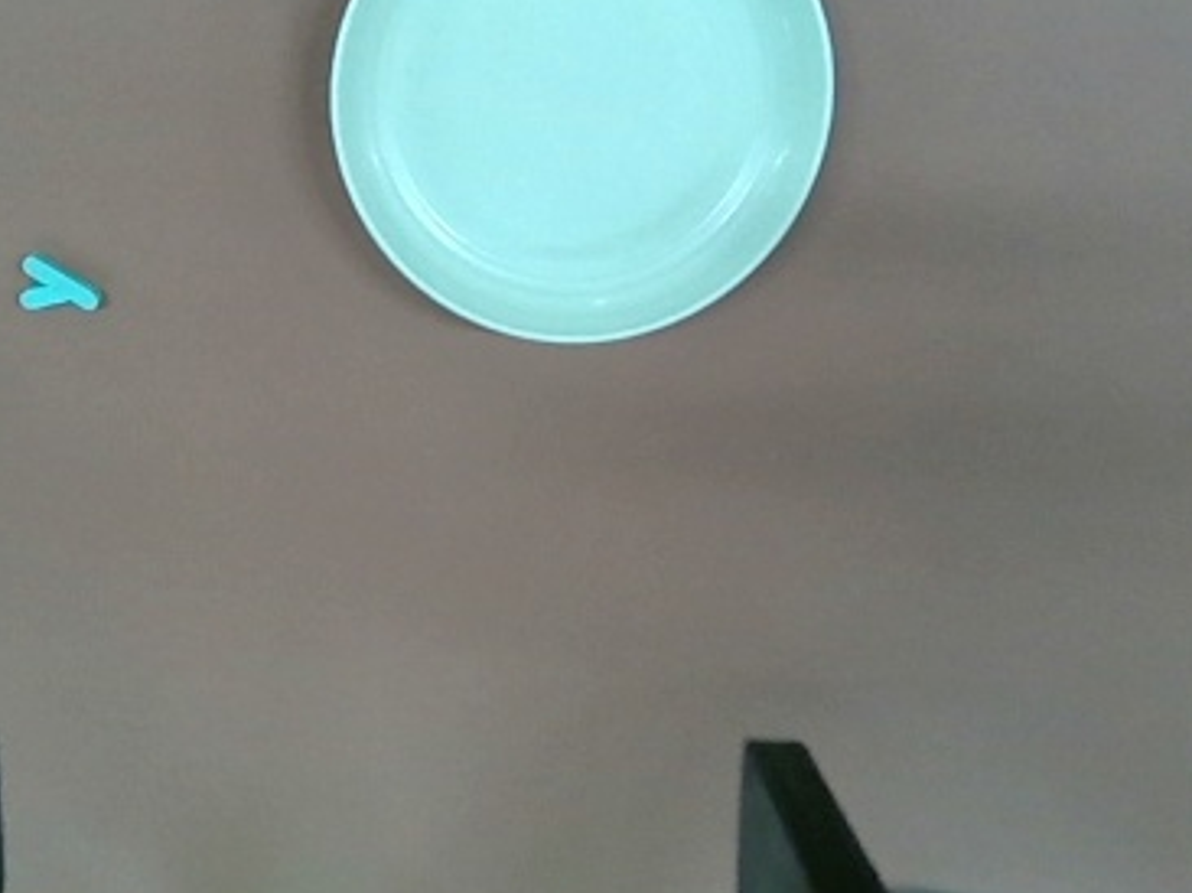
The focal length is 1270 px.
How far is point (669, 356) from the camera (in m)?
0.558
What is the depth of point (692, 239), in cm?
53.1
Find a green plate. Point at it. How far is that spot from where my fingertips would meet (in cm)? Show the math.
Where the fingertips would meet: at (381, 767), depth ~ 16.4 cm
Green plate: at (584, 86), depth ~ 51.6 cm
Ahead = object depth - fingertip depth = 51.6 - 16.4 = 35.2 cm
Right of the fingertips ~ 6.0 cm
Down from the fingertips ~ -15.0 cm
Total distance = sqrt(ahead**2 + right**2 + down**2) = sqrt(35.2**2 + 6.0**2 + (-15.0)**2) = 38.7 cm
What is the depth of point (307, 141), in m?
0.525
